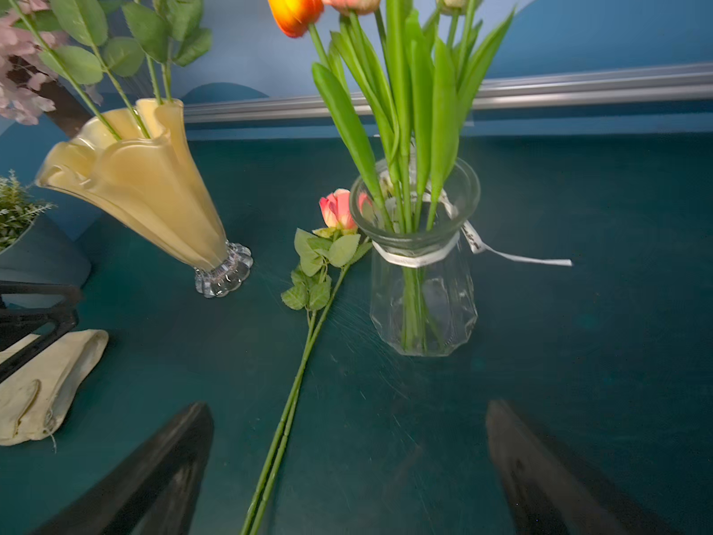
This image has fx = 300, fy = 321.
nearer item, the spot at (571, 446) vs the spot at (560, 468):
the spot at (560, 468)
Euclidean distance the spot at (571, 446) to the amber fluted vase at pixel (147, 185):
17.7 inches
viewer distance to the amber fluted vase at pixel (147, 185):
11.5 inches
the cream glove at pixel (27, 393) depth (from camera):
15.6 inches
point-to-point distance the spot at (306, 360)–the cream glove at pixel (27, 393):
15.7 inches
distance camera to the spot at (327, 489):
11.0 inches
lens-to-spot at (397, 243) distance:
8.3 inches
